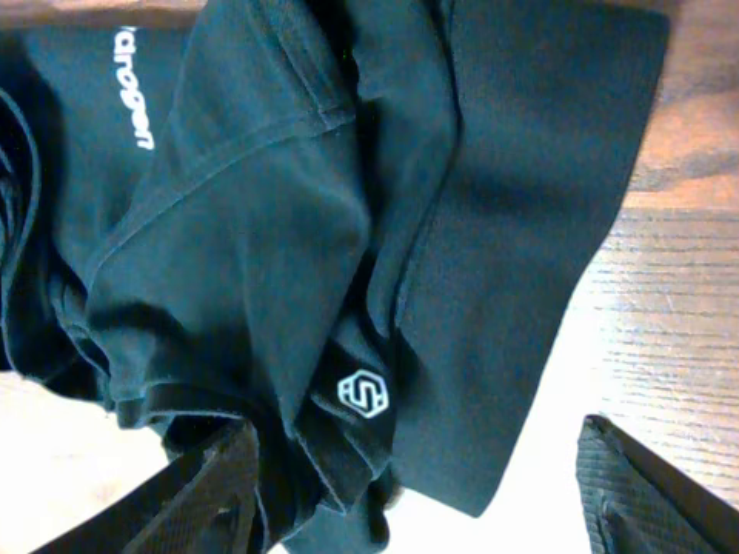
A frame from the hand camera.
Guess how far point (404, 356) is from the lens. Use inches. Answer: 7.2 in
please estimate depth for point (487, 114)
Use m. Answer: 0.156 m
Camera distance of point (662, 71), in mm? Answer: 139 mm
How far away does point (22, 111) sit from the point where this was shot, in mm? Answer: 234 mm
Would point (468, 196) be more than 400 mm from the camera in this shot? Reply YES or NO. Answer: NO
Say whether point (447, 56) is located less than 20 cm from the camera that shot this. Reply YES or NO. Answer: YES
